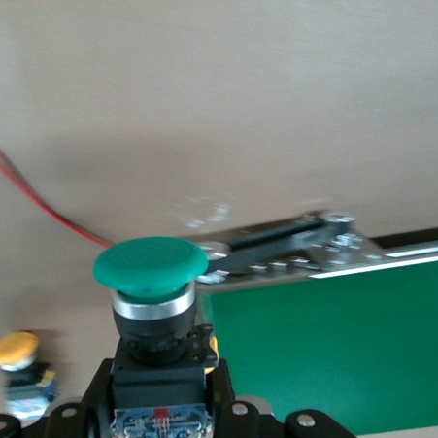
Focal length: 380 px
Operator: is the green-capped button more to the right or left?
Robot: Left.
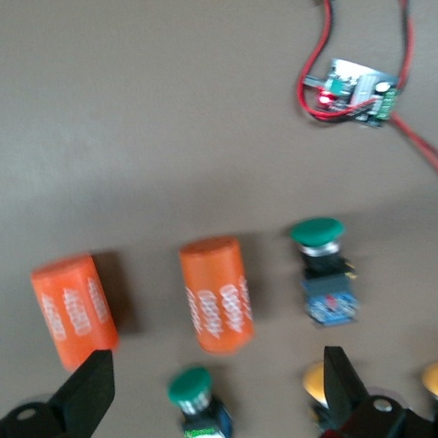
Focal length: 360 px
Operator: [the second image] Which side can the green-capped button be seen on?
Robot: Right.
